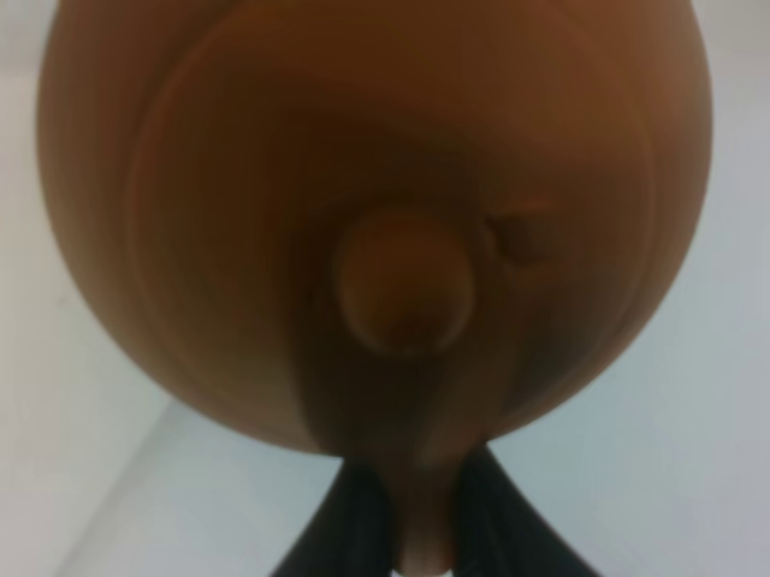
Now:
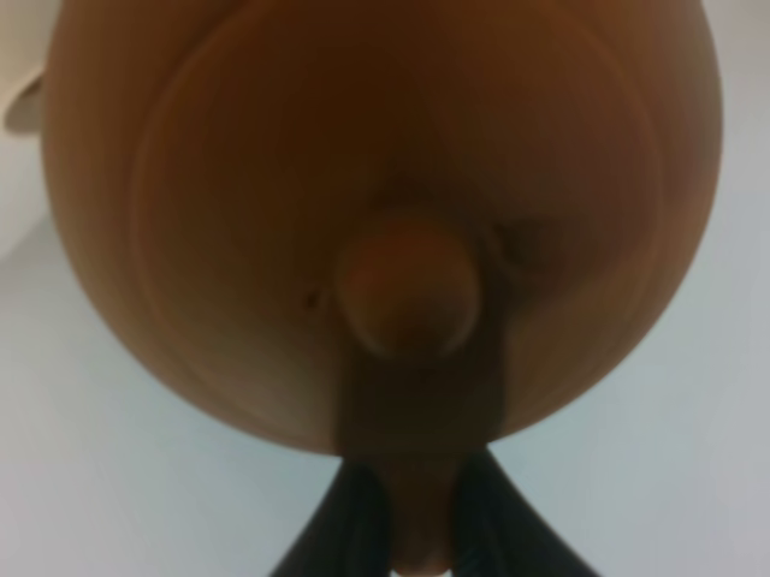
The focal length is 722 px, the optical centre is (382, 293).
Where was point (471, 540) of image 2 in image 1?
on the gripper
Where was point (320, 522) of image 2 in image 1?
on the gripper
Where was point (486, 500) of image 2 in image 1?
on the gripper
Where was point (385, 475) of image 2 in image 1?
on the gripper
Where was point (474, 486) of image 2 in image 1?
on the gripper
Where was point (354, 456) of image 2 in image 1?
on the gripper
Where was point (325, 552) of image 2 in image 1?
on the gripper
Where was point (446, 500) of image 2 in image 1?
on the gripper
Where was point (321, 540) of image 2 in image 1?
on the gripper
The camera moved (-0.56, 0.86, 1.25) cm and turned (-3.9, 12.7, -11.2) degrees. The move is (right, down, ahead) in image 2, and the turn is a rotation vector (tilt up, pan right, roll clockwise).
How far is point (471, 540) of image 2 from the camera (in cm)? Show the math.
Same point in image 1: it moves with the camera, so can't triangulate
Depth by eye ≈ 9.2 cm
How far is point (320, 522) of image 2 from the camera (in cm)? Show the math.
Same point in image 1: it moves with the camera, so can't triangulate
Depth by eye ≈ 9.1 cm
